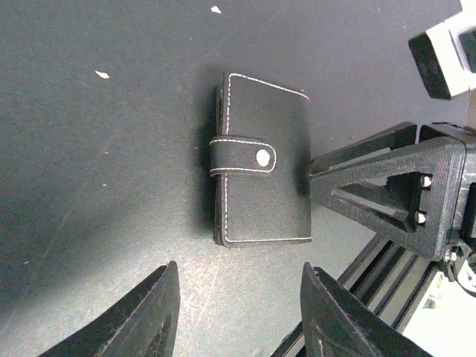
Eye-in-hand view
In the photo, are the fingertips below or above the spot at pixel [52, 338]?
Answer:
above
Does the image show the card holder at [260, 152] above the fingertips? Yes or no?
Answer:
yes
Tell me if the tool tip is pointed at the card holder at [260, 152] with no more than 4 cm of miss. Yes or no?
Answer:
yes
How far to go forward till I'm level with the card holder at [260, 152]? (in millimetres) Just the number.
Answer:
92
